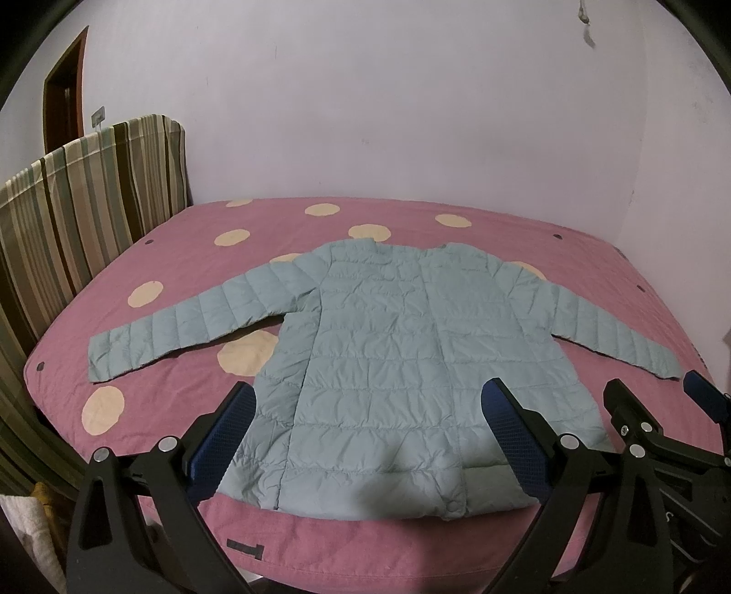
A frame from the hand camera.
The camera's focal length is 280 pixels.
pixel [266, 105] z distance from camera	29 inches
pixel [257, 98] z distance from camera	29 inches
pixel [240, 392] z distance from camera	4 inches
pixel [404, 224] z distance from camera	29 inches
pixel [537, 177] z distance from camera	31 inches
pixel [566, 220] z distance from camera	33 inches
